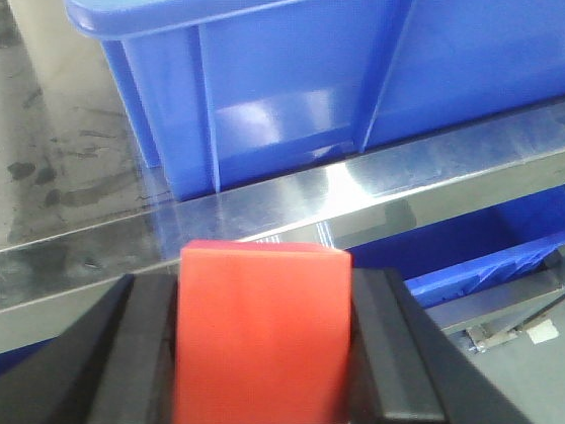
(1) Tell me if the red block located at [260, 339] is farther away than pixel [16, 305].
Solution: Nope
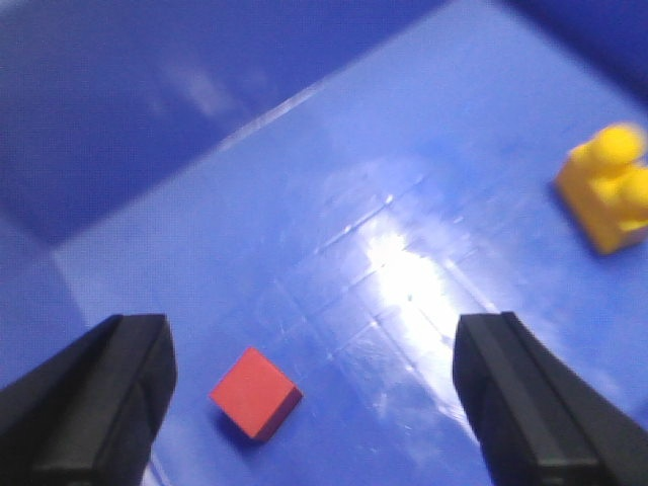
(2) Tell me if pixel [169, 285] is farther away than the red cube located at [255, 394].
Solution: Yep
